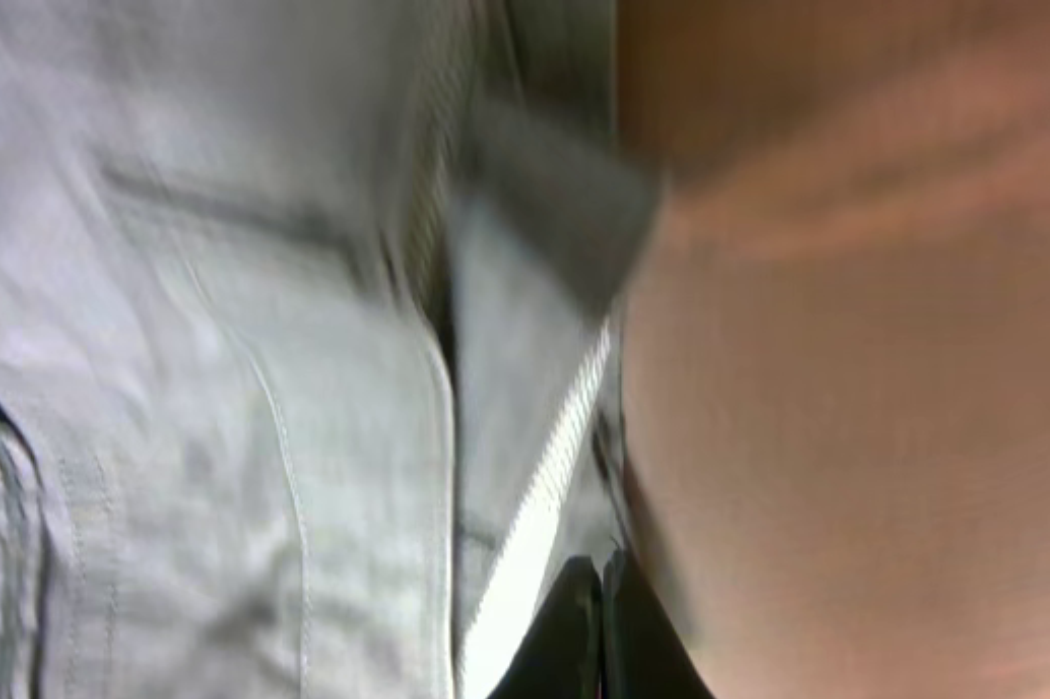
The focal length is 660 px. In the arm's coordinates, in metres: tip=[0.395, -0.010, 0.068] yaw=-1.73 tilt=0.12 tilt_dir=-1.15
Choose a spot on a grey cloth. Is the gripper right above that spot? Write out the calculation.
Grey cloth: at (226, 490)
Going straight down, the gripper lands at: (571, 391)
Offset right in the image ≈ -0.091 m
Offset up in the image ≈ -0.026 m
Image right, in the arm's axes = (cos(yaw), sin(yaw)) = (cos(-1.73), sin(-1.73)) = (-0.159, -0.987)
Image up, in the arm's axes = (-sin(yaw), cos(yaw)) = (0.987, -0.159)
Move = offset right * image right + offset up * image up = -0.091 * (-0.159, -0.987) + (-0.026) * (0.987, -0.159) = (-0.011, 0.094) m
Goal = tip + move = (0.395, -0.010) + (-0.011, 0.094) = (0.384, 0.084) m
Length of the move = sqrt((-0.011)^2 + 0.094^2) = 0.095 m
Lined up (within 0.02 m)? 0.095 >= 0.02, so no
